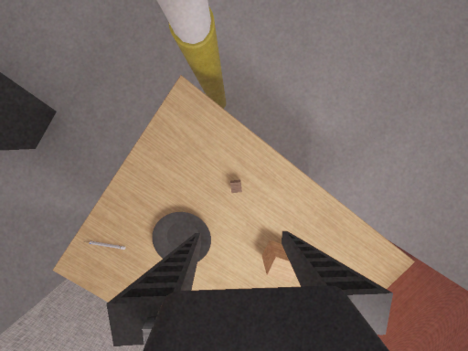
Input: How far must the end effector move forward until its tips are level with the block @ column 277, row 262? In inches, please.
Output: 8.6 inches
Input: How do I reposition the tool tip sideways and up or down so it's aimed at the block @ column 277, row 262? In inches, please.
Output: 3.8 inches right; 7.4 inches down
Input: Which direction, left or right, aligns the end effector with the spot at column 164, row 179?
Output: left
